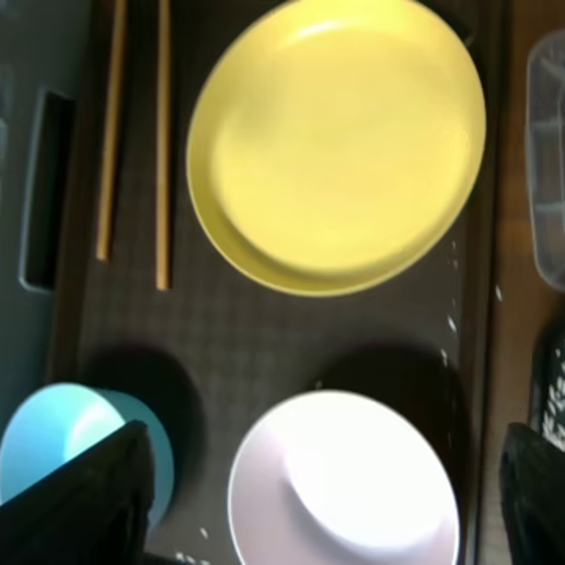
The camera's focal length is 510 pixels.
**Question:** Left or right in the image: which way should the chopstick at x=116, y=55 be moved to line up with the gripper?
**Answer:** right

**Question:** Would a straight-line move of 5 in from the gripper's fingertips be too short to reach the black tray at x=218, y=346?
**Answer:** yes

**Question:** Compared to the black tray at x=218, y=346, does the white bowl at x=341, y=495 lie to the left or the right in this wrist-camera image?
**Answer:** right

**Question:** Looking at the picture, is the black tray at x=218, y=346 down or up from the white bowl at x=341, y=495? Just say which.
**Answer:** up

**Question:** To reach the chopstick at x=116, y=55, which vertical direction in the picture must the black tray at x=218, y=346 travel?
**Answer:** up

